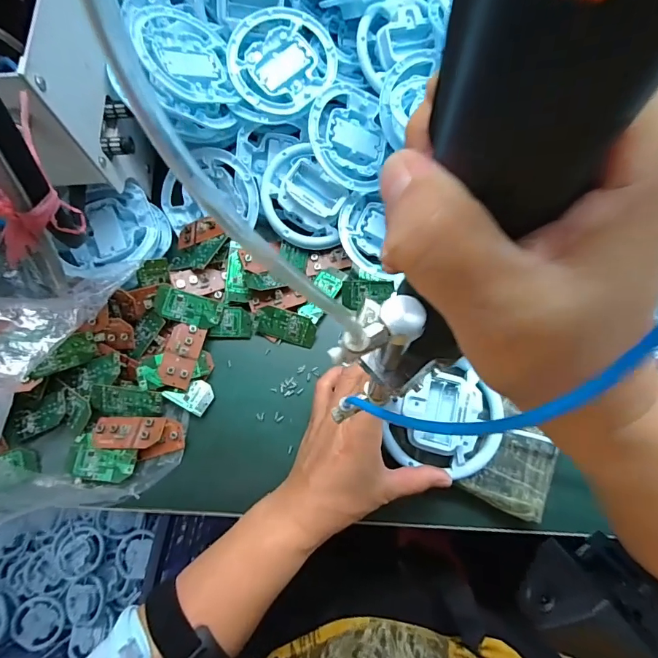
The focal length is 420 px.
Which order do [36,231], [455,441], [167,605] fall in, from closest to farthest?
1. [36,231]
2. [167,605]
3. [455,441]

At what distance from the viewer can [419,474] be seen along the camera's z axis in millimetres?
329

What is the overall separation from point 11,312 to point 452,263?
0.332m

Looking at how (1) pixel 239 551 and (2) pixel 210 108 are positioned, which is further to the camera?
(2) pixel 210 108

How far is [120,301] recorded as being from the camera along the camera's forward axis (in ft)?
1.246

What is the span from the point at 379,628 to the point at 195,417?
224 mm

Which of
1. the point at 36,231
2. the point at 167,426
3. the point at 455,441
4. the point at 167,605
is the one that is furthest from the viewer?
the point at 167,426

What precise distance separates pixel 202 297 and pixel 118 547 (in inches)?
33.79

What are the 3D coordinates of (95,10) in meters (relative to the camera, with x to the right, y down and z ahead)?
(-0.201, -0.274, 0.350)

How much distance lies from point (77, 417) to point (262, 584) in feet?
0.734

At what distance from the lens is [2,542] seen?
100.4 cm

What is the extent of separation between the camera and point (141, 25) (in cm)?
35.9

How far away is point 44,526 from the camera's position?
997 mm

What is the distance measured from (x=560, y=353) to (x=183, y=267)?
369 mm

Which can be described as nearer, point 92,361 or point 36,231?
point 36,231

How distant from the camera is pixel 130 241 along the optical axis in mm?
398

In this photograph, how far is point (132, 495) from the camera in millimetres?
336

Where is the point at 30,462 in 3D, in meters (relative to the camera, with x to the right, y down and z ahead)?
(-0.263, 0.116, 0.379)

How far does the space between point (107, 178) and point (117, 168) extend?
0.025m

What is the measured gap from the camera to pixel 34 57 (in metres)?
0.268

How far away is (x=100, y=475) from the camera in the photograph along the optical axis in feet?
1.215

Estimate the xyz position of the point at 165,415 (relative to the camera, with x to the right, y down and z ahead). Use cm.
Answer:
(-14.9, 7.8, 38.9)

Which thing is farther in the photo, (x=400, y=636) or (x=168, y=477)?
(x=168, y=477)
